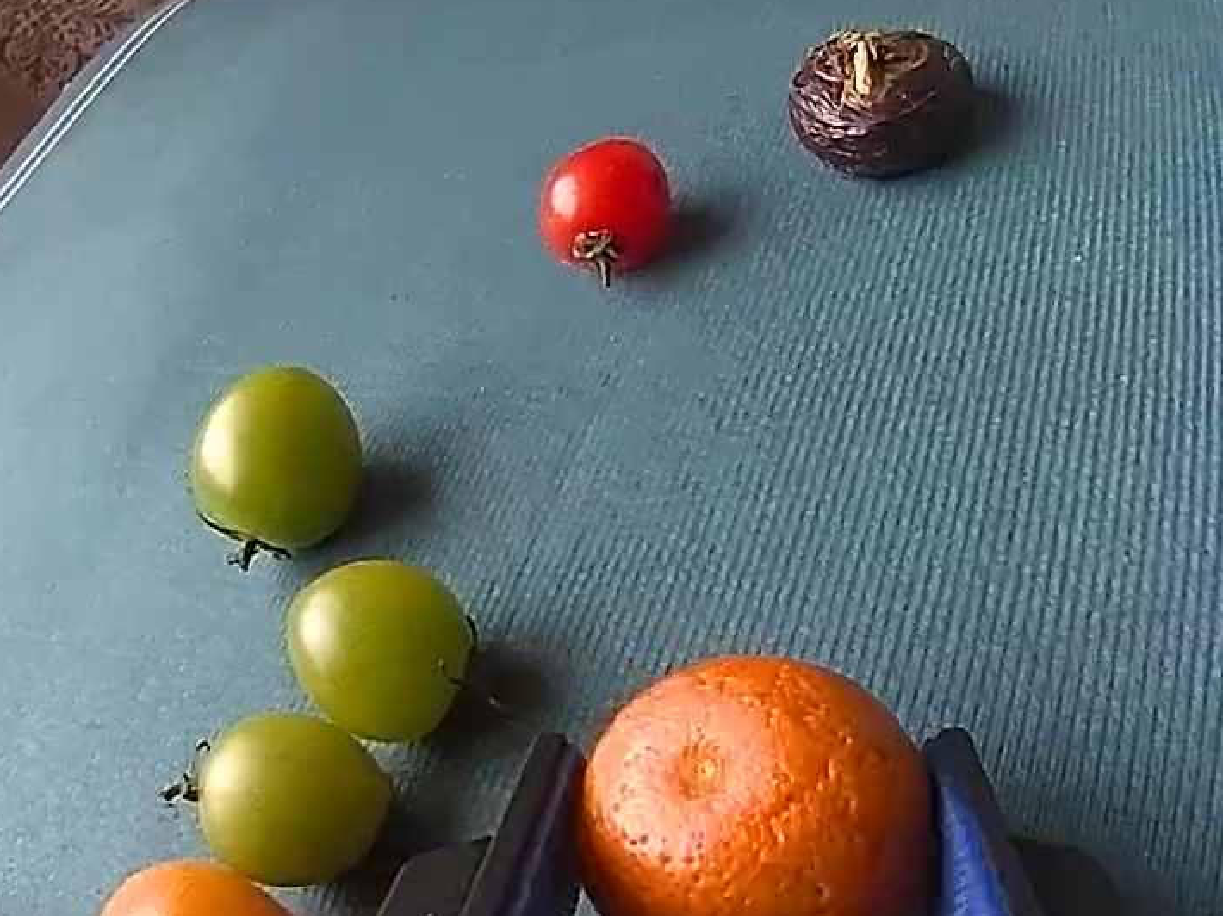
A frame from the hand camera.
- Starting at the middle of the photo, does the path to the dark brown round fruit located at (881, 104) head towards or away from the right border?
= towards
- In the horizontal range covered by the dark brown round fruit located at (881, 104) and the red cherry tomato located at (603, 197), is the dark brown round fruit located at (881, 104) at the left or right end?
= right
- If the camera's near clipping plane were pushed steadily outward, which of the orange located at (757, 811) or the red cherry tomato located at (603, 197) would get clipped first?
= the orange
